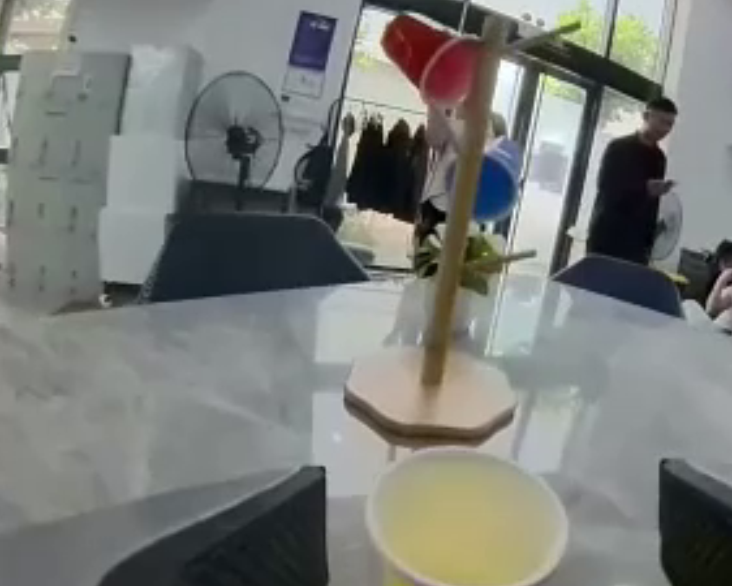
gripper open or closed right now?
It's open, with the two dark jaws wide apart at the bottom of the frame.

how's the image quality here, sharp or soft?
It's fairly soft and blurry, with bright daylight coming through the glass at the back.

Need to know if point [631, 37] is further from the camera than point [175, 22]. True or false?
True

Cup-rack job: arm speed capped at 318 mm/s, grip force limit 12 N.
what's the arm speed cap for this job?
318 mm/s

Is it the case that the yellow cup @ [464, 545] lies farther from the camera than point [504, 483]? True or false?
False

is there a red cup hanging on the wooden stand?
Yes, a red cup is hanging near the top of the stand.

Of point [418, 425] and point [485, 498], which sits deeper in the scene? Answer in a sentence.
Between point [418, 425] and point [485, 498], the one lying at greater depth is point [418, 425].

